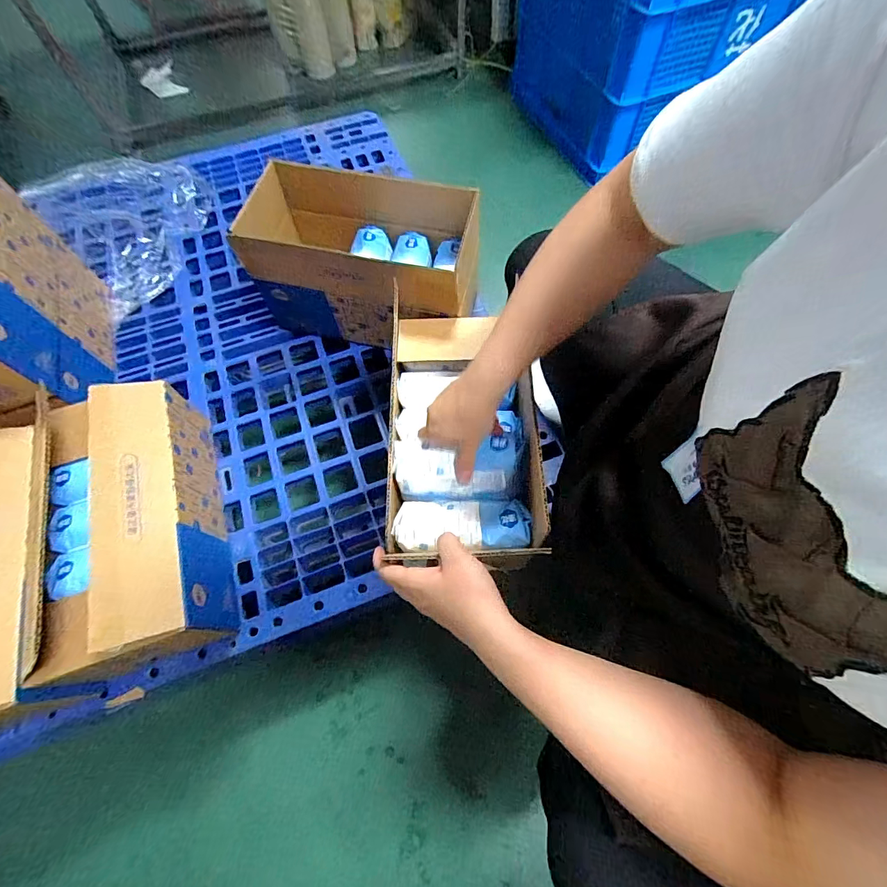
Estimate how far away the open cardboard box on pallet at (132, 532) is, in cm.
51.3
